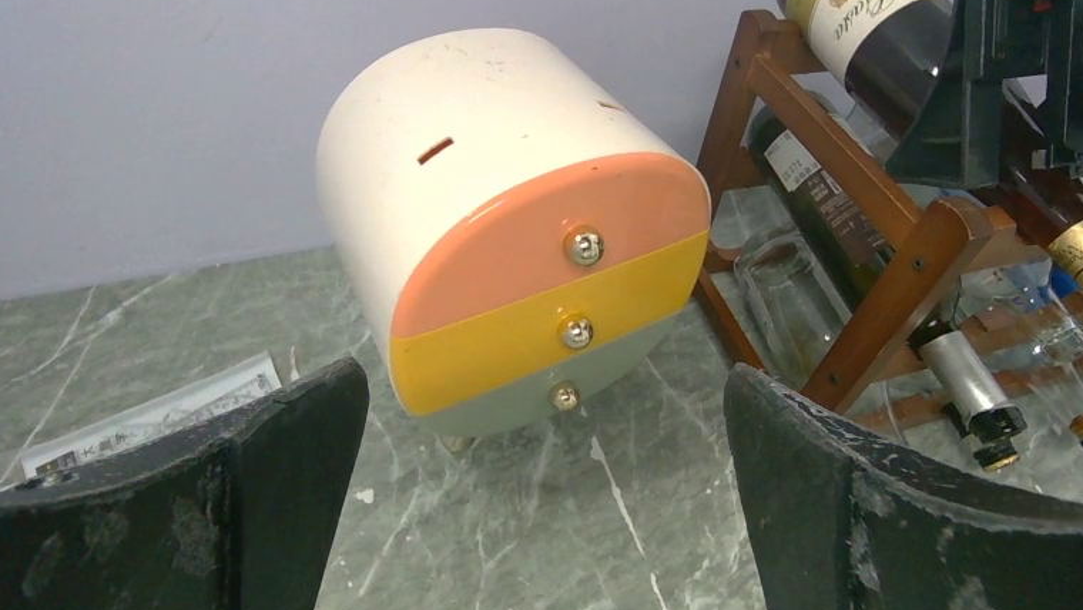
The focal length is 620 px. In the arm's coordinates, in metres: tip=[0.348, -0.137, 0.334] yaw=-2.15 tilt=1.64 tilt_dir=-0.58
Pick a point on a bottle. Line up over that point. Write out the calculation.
Bottle: pixel (869, 12)
Where the gripper would land: below the image
Offset right in the image ≈ 0.191 m
Offset up in the image ≈ 0.297 m
Image right, in the arm's axes = (cos(yaw), sin(yaw)) = (cos(-2.15), sin(-2.15)) = (-0.547, -0.837)
Image up, in the arm's axes = (-sin(yaw), cos(yaw)) = (0.837, -0.547)
Move = offset right × image right + offset up × image up = 0.191 × (-0.547, -0.837) + 0.297 × (0.837, -0.547) = (0.144, -0.322) m
New position = tip + move = (0.348, -0.137) + (0.144, -0.322) = (0.492, -0.459) m
Length of the move = √(0.144² + (-0.322)²) = 0.353 m
Lined up to begin with (within 0.02 m)? 0.353 ≥ 0.02, so no
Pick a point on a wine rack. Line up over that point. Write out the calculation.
Wine rack: pixel (954, 240)
Where the gripper would land: below the image
Offset right in the image ≈ 0.200 m
Offset up in the image ≈ 0.138 m
Image right, in the arm's axes = (cos(yaw), sin(yaw)) = (cos(-2.15), sin(-2.15)) = (-0.547, -0.837)
Image up, in the arm's axes = (-sin(yaw), cos(yaw)) = (0.837, -0.547)
Move = offset right × image right + offset up × image up = 0.200 × (-0.547, -0.837) + 0.138 × (0.837, -0.547) = (0.006, -0.243) m
New position = tip + move = (0.348, -0.137) + (0.006, -0.243) = (0.354, -0.380) m
Length of the move = √(0.006² + (-0.243)²) = 0.243 m
Lined up to begin with (within 0.02 m)? 0.243 ≥ 0.02, so no
